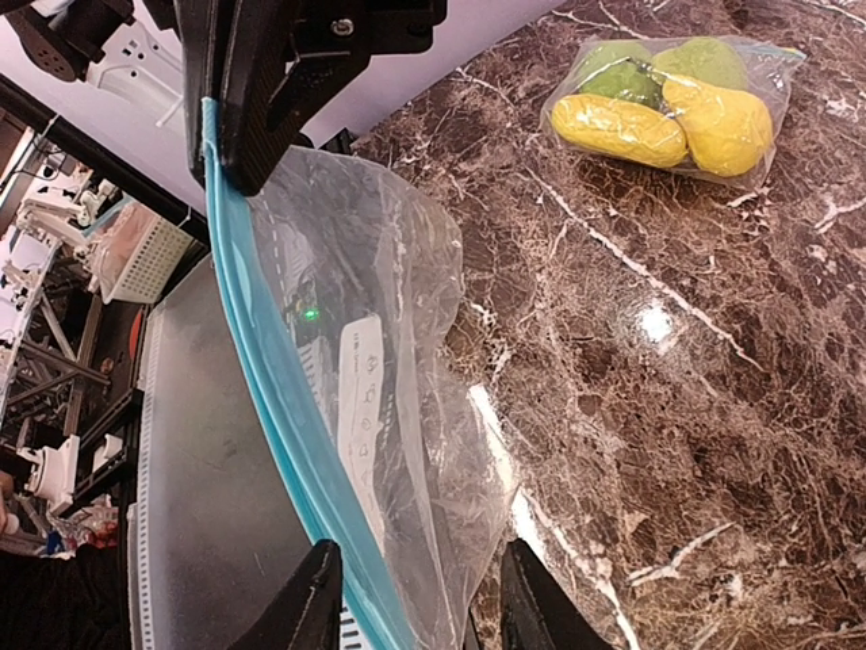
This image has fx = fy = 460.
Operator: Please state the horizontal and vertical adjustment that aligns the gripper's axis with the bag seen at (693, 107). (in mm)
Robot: Right by 193 mm, then up by 113 mm.
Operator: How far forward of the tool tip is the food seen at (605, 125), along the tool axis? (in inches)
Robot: 11.4 in.
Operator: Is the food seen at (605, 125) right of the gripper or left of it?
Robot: Right.
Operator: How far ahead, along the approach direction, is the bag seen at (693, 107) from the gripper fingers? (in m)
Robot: 0.245 m.
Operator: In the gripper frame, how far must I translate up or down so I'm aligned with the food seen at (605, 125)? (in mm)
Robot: Up by 91 mm.
